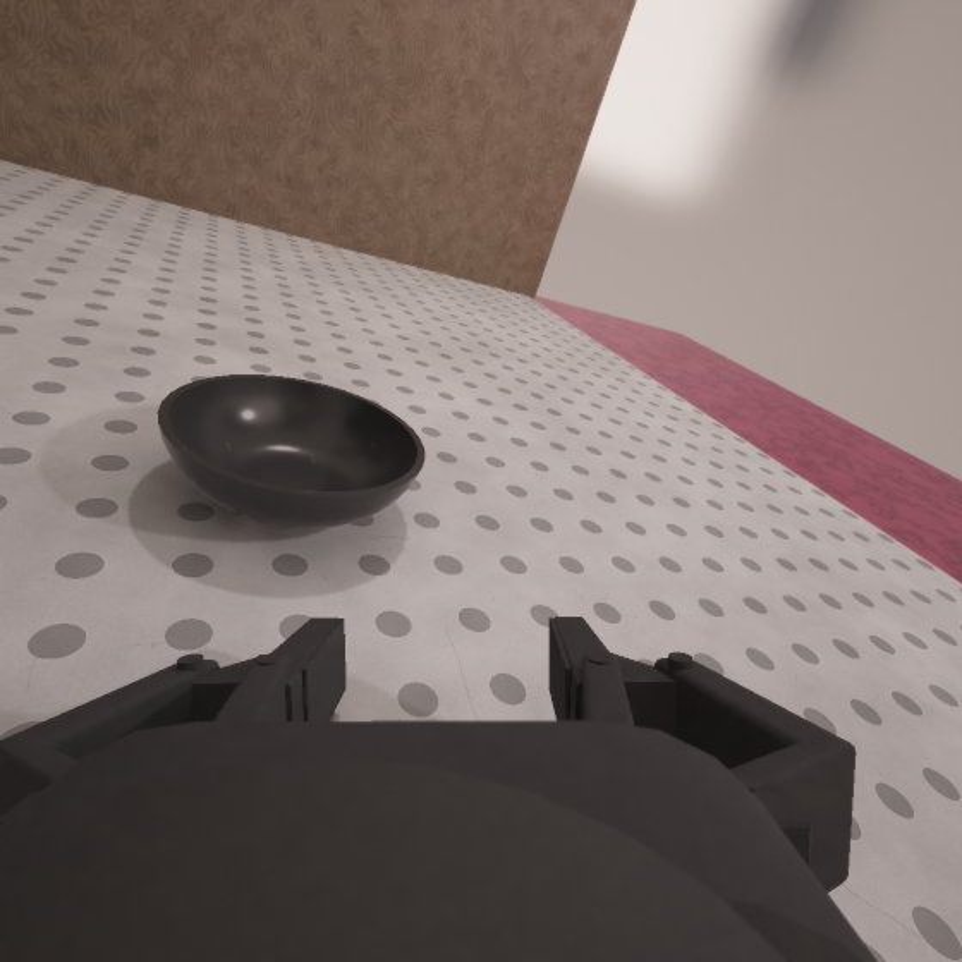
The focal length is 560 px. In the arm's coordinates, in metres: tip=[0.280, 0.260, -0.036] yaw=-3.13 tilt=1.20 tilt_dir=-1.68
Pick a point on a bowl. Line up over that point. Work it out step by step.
Bowl: pixel (289, 449)
Where the gripper would land if it went straight down: (425, 710)
Offset right in the picture ≈ -0.071 m
Offset up in the picture ≈ 0.110 m
Picture right, in the arm's axes = (cos(yaw), sin(yaw)) = (cos(-3.13), sin(-3.13)) = (-1.000, -0.012)
Picture up, in the arm's axes = (-sin(yaw), cos(yaw)) = (0.012, -1.000)
Move = offset right × picture right + offset up × picture up = -0.071 × (-1.000, -0.012) + 0.110 × (0.012, -1.000) = (0.072, -0.109) m
Target = tip + move = (0.280, 0.260) + (0.072, -0.109) = (0.352, 0.151) m
Length of the move = √(0.072² + (-0.109)²) = 0.131 m
Lined up before moving (within 0.02 m)? 0.131 ≥ 0.02, so no
